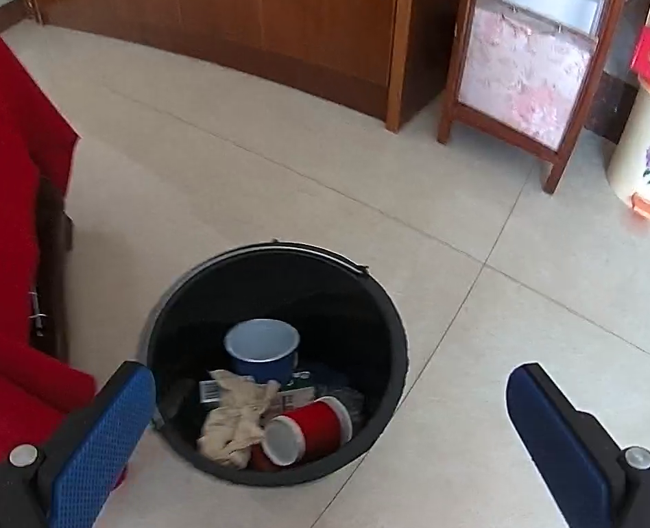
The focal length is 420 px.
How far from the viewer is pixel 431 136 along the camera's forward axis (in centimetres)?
94.9

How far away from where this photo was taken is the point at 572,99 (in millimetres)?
670

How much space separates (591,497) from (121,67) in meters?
1.601

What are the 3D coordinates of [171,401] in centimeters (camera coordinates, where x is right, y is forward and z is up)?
(-14.9, 37.6, -13.5)

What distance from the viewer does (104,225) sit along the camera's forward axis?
778 mm

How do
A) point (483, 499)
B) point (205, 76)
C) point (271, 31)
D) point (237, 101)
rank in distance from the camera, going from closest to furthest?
point (483, 499), point (271, 31), point (237, 101), point (205, 76)

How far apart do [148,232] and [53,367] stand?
462 mm

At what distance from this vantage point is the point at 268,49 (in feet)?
3.339

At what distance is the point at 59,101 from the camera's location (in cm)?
113.4

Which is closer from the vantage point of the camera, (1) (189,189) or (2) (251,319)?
(2) (251,319)

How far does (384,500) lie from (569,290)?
488 millimetres

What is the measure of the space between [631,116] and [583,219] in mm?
291

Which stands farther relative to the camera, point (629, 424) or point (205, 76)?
point (205, 76)

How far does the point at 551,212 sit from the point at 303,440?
707mm

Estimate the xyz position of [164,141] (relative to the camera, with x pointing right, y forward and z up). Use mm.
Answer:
(-395, 951, 297)

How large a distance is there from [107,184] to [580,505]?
99.1cm

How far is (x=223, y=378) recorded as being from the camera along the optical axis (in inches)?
17.31

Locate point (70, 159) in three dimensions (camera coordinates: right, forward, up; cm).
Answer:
(-52.3, 72.9, 20.7)

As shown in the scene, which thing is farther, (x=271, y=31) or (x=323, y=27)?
(x=271, y=31)

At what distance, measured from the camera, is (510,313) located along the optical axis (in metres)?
0.653

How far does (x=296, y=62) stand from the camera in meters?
0.999

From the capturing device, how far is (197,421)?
41.0cm

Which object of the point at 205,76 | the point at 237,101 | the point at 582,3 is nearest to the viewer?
the point at 582,3
